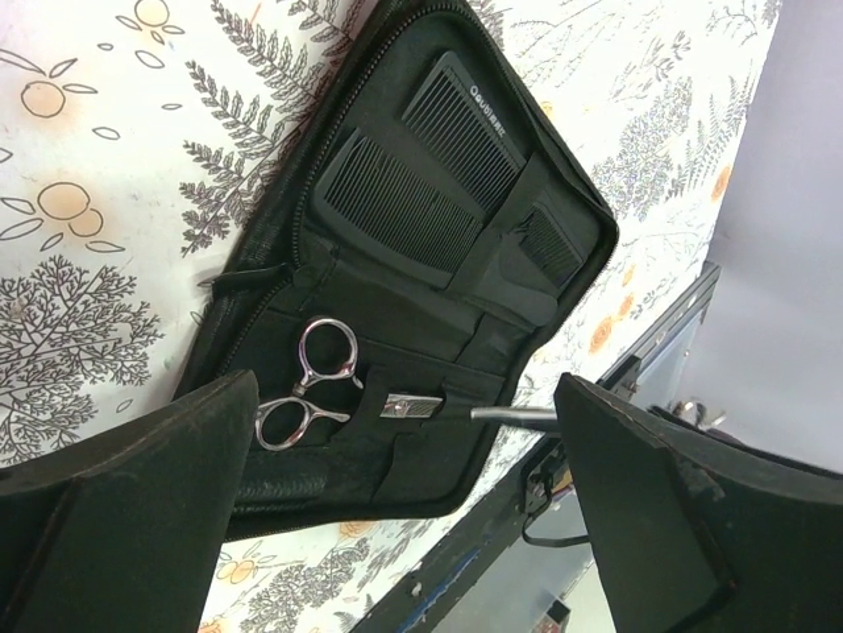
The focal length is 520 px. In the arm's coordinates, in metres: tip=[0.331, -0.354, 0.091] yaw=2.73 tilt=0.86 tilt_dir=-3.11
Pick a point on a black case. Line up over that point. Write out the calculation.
Black case: pixel (431, 218)
Where the gripper would land: (294, 315)
Offset right in the picture ≈ 0.060 m
Offset up in the picture ≈ 0.022 m
Picture right, in the arm's axes = (cos(yaw), sin(yaw)) = (cos(2.73), sin(2.73)) = (-0.916, 0.400)
Picture up, in the arm's axes = (-sin(yaw), cos(yaw)) = (-0.400, -0.916)
Move = offset right × picture right + offset up × picture up = 0.060 × (-0.916, 0.400) + 0.022 × (-0.400, -0.916) = (-0.064, 0.004) m
Goal = tip + move = (0.331, -0.354) + (-0.064, 0.004) = (0.267, -0.350) m
Distance to move = √((-0.064)² + 0.004²) = 0.064 m
Lined up to begin with (within 0.02 m)? 0.064 ≥ 0.02, so no
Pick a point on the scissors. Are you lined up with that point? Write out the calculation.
Scissors: pixel (311, 376)
Where the gripper would land: (294, 315)
Offset right in the picture ≈ 0.003 m
Offset up in the picture ≈ -0.028 m
Picture right, in the arm's axes = (cos(yaw), sin(yaw)) = (cos(2.73), sin(2.73)) = (-0.916, 0.400)
Picture up, in the arm's axes = (-sin(yaw), cos(yaw)) = (-0.400, -0.916)
Move = offset right × picture right + offset up × picture up = 0.003 × (-0.916, 0.400) + (-0.028) × (-0.400, -0.916) = (0.008, 0.027) m
Goal = tip + move = (0.331, -0.354) + (0.008, 0.027) = (0.339, -0.327) m
Distance to move = √(0.008² + 0.027²) = 0.028 m
Lined up (within 0.02 m)? 0.028 ≥ 0.02, so no
